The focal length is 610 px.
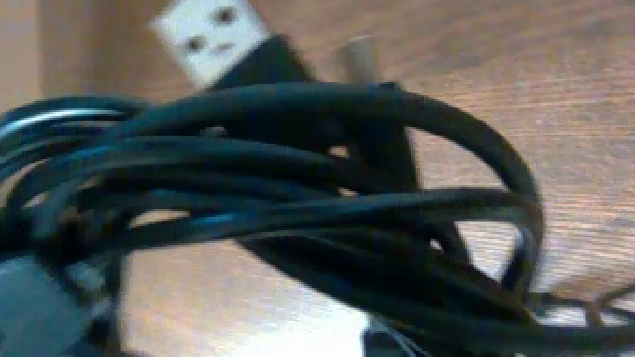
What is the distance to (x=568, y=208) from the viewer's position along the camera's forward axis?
9.20 inches

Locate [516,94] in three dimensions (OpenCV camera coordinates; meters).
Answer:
(0.078, -0.033, 0.250)

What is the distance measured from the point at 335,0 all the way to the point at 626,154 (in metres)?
0.172

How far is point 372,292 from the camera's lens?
0.095 metres

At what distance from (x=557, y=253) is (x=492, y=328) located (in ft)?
0.514

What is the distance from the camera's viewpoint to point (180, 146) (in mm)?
92

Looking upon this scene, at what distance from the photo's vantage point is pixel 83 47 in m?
0.638

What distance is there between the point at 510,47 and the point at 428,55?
0.042 m

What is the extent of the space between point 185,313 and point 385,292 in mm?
405

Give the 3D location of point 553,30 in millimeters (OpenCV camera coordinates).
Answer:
(88, -55, 238)

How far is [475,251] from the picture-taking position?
26.4 cm

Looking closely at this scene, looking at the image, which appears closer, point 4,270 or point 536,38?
point 4,270

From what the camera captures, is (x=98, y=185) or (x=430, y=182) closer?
(x=98, y=185)

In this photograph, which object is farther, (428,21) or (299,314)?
(299,314)

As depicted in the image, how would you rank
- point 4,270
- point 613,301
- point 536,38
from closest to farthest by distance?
point 4,270
point 613,301
point 536,38

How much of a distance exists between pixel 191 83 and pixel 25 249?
374 millimetres

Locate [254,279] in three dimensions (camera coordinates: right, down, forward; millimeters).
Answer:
(-42, 67, 395)

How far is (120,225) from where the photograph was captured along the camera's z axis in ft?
0.331

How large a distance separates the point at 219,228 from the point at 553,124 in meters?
0.181

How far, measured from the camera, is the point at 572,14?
232mm

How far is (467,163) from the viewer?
0.879 ft

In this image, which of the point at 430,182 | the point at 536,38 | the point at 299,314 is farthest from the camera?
the point at 299,314

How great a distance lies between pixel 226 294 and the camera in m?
0.423
